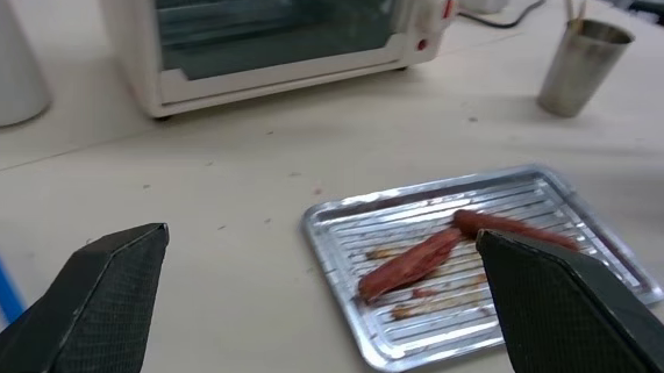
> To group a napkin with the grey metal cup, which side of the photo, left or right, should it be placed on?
Right.
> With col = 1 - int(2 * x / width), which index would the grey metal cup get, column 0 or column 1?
Column 0.
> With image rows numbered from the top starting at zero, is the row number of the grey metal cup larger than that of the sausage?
No.
